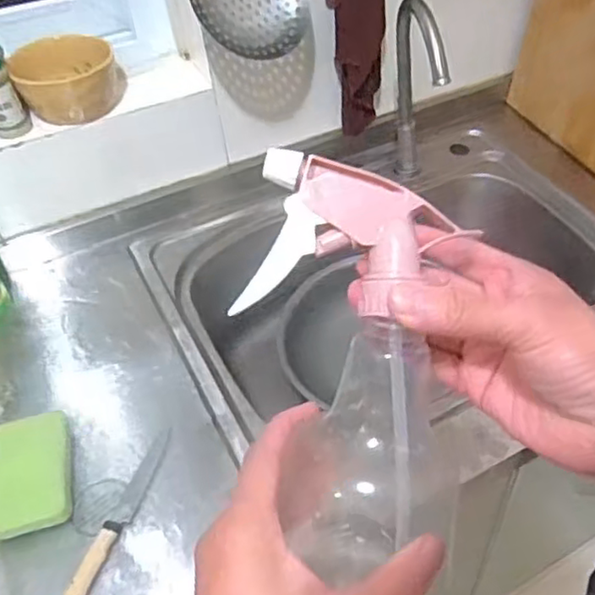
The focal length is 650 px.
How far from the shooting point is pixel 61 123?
81.0cm

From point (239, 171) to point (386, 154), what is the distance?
21.6cm

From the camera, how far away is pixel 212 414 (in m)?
0.690

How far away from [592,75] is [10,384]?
815 millimetres

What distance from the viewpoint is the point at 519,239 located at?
0.920 meters

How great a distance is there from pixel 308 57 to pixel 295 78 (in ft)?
0.104

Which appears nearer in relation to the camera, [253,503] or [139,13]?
[253,503]

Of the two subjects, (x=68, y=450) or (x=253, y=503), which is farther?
(x=68, y=450)

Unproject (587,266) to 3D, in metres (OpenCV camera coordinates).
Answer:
(0.388, -0.041, 0.838)

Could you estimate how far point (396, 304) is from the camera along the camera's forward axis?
0.837 feet

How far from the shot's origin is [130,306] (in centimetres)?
81.8

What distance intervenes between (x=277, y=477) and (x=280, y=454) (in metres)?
0.011

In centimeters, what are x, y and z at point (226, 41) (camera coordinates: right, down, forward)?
(-7.7, -28.0, 72.7)

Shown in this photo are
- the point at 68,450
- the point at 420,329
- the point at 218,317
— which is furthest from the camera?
the point at 218,317

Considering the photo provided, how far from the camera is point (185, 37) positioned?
87.8 centimetres

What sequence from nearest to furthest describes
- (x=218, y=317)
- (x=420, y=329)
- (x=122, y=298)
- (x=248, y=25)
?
(x=420, y=329) → (x=248, y=25) → (x=122, y=298) → (x=218, y=317)

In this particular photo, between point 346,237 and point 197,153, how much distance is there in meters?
0.687

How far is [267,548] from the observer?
0.260 meters

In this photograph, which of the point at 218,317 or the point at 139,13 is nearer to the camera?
the point at 139,13

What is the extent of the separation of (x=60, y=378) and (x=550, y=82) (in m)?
0.761

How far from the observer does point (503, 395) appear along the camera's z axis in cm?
27.9

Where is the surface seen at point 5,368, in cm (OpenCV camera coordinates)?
(-32.3, 7.9, 76.2)

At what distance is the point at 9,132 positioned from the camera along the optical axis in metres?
0.792
